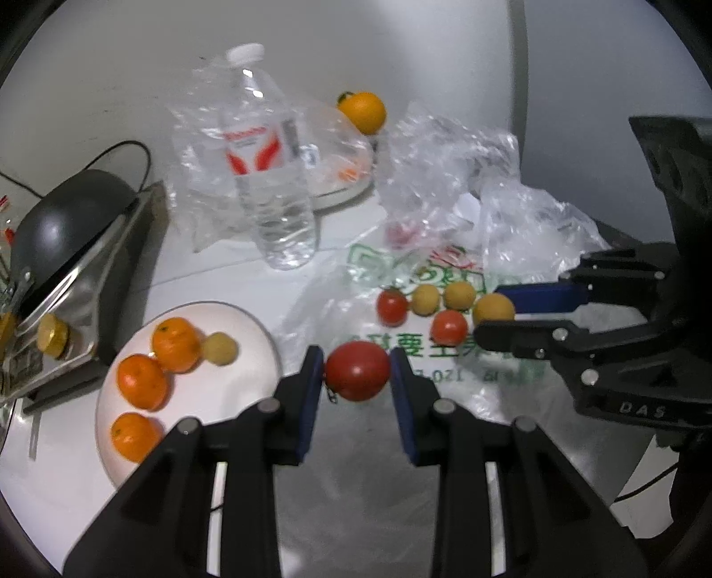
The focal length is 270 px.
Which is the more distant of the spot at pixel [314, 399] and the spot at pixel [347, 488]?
the spot at pixel [347, 488]
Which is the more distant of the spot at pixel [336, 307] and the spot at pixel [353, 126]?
the spot at pixel [353, 126]
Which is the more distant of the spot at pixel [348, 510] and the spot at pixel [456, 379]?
the spot at pixel [456, 379]
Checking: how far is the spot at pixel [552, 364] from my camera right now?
3.6 inches
